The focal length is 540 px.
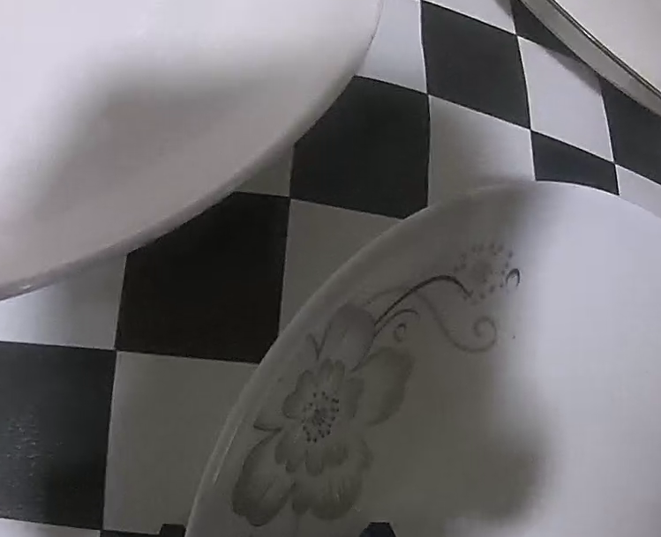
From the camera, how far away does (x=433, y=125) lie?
0.18 meters

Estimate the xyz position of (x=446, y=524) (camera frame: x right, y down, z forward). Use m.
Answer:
(0.034, 0.070, 0.137)

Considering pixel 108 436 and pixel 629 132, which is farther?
pixel 629 132

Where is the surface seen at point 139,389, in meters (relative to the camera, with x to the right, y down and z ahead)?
(-0.050, 0.031, 0.133)

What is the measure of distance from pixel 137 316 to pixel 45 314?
26mm

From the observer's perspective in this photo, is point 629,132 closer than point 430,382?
No

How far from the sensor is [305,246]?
0.507 ft

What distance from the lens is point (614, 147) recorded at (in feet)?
0.66

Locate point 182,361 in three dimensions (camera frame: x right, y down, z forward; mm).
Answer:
(-39, 24, 138)

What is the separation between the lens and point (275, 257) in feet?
0.50

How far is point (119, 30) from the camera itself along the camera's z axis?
0.16 meters

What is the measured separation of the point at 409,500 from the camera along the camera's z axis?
133mm

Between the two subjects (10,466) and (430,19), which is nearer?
(10,466)

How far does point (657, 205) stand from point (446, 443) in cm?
14.9

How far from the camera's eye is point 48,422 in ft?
0.41

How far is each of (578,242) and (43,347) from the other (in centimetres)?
14.9

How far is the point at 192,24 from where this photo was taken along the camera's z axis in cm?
16.6

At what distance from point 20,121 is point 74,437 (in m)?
0.10

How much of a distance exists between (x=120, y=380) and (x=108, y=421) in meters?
0.01

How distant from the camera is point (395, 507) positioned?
0.13 metres

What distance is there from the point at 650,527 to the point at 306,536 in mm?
134
